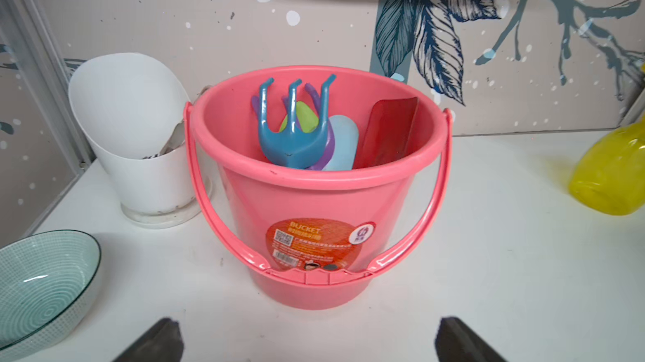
lateral move to align with the pink bucket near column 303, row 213 (mm)	left by 5
measured depth of the pink bucket (mm)	188
